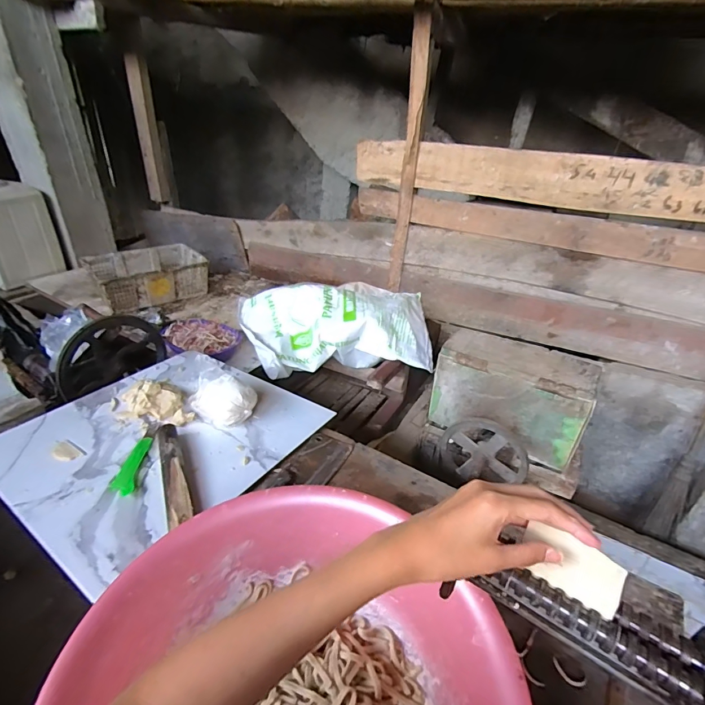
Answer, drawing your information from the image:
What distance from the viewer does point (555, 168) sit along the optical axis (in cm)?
139.8

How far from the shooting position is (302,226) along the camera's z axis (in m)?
1.955

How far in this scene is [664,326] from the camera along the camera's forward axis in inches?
57.08

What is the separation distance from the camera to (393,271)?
182.0cm

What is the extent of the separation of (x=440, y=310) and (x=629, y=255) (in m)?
0.715

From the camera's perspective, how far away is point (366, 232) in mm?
1808

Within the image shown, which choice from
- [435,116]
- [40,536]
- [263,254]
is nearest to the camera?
[40,536]

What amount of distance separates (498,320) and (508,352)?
2.483 ft

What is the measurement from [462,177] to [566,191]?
365 mm

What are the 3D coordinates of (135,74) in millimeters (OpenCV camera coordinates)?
(-1116, -1430, 2090)

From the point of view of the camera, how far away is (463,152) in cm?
148.8

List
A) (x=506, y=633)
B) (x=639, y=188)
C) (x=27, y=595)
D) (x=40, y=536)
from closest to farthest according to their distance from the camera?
(x=506, y=633), (x=40, y=536), (x=639, y=188), (x=27, y=595)

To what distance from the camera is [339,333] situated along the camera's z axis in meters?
1.362

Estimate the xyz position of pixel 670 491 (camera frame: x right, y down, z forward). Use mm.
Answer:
(1117, 489, 1428)

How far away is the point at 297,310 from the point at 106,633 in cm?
115.6

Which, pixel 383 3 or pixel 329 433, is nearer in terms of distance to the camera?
pixel 329 433

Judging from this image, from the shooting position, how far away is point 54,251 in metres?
2.006

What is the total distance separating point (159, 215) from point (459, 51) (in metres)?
1.904

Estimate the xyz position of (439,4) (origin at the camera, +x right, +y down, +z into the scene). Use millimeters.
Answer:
(286, -1149, 1342)

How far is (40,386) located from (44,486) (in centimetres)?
36.8

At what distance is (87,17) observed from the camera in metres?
1.702

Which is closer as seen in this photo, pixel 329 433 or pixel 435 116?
pixel 329 433

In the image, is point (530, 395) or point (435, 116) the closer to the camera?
point (530, 395)
